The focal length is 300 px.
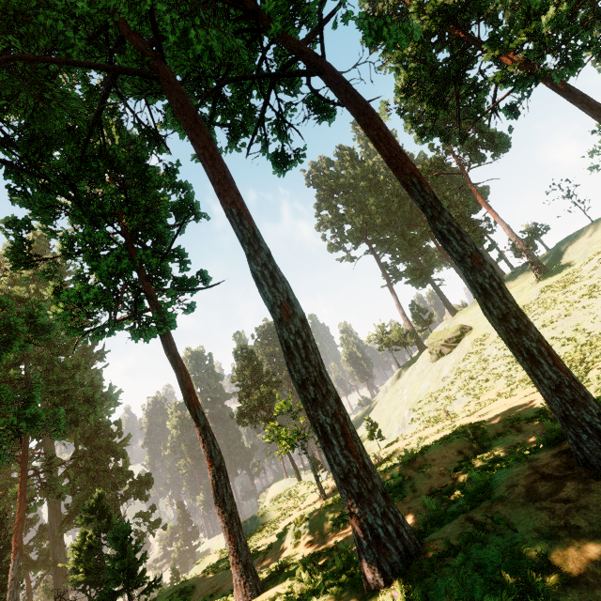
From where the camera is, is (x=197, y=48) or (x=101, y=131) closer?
(x=197, y=48)

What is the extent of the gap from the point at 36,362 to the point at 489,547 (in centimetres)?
4222

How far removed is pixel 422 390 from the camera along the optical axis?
1453 inches

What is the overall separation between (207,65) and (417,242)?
60978 mm

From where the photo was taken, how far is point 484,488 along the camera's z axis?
653 centimetres

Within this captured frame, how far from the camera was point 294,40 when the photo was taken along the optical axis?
851cm

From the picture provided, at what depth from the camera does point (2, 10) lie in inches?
334

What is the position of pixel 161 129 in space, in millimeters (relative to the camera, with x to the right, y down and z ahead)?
(-6812, -8372, 14680)

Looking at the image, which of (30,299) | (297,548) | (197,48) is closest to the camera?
(197,48)

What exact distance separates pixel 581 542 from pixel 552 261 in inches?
1809

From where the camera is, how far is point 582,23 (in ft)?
73.7

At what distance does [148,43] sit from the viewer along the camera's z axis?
921cm

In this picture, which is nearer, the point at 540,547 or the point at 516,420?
the point at 540,547

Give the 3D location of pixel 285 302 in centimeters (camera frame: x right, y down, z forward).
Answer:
(-32, 5, 657)

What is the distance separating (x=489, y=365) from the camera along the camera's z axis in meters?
27.9

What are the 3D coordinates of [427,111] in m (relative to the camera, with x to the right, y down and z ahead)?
(9.13, -13.58, 21.56)

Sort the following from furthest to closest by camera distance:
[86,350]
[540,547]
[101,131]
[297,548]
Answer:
[86,350] → [297,548] → [101,131] → [540,547]

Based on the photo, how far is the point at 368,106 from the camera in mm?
7262

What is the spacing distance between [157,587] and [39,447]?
46.5 metres

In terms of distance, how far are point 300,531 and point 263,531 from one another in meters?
13.1

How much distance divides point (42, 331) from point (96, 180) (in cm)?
1448

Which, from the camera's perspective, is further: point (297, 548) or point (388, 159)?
point (297, 548)

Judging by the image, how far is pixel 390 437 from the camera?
119ft
